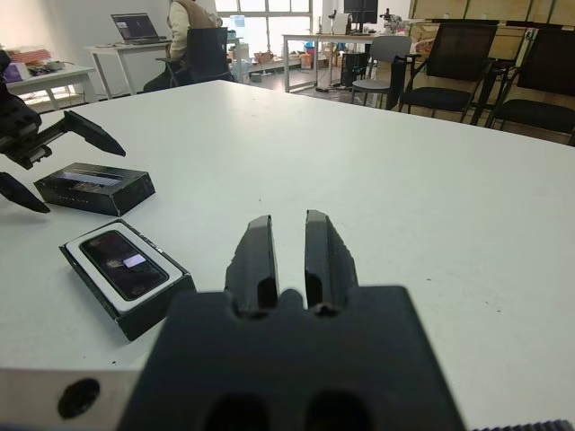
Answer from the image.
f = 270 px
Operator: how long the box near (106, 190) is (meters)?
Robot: 0.122 m
